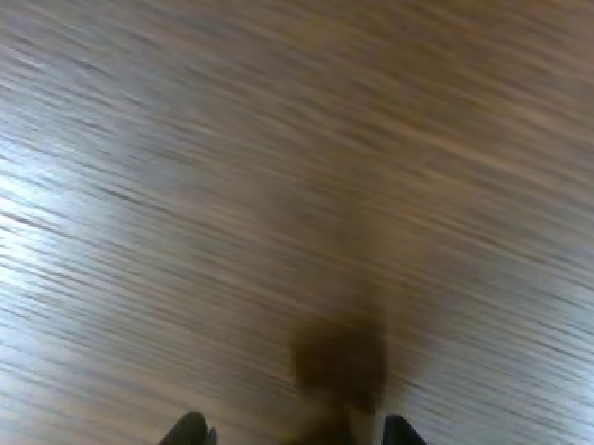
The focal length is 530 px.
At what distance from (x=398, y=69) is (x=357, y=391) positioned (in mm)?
60

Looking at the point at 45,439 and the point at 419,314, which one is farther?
the point at 45,439

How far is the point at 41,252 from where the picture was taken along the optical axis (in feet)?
0.344

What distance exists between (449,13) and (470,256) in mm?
36

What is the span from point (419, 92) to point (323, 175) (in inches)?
0.75

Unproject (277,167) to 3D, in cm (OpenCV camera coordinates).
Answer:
(-0.3, -0.9, 8.5)

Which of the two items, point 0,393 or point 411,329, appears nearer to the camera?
point 411,329

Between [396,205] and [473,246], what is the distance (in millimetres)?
14

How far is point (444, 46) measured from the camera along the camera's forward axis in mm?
72

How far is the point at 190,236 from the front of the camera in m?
0.095

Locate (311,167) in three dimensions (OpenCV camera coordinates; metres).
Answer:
(0.002, -0.008, 0.084)

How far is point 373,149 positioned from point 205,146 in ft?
0.089

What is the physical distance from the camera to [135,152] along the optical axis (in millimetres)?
90

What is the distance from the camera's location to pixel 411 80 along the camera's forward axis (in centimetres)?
7.5

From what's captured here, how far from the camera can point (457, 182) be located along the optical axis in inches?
3.12

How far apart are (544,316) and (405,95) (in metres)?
0.042

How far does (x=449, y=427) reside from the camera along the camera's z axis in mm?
99

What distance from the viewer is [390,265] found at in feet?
0.287

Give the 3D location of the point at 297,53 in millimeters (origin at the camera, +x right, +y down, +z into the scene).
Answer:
(0, -24, 77)

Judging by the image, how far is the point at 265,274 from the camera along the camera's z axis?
3.71 inches

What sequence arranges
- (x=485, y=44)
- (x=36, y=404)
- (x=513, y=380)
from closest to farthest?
(x=485, y=44) → (x=513, y=380) → (x=36, y=404)

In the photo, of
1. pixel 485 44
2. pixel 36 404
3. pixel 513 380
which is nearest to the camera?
pixel 485 44

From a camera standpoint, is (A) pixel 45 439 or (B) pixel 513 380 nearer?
(B) pixel 513 380
